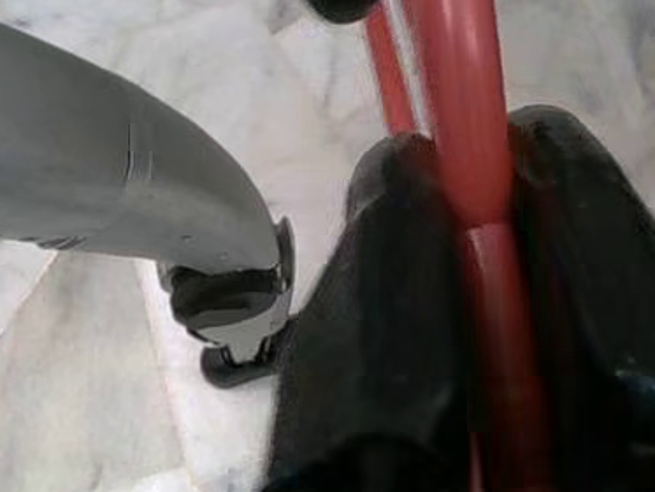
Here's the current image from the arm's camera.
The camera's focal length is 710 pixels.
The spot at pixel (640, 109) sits 0.849 m from the camera.
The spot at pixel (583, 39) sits 0.887 m from the camera.
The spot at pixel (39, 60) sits 0.285 m from the camera.
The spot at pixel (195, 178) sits 0.347 m from the camera.
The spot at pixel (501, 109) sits 0.073 m from the camera.
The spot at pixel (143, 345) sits 0.844 m from the camera.
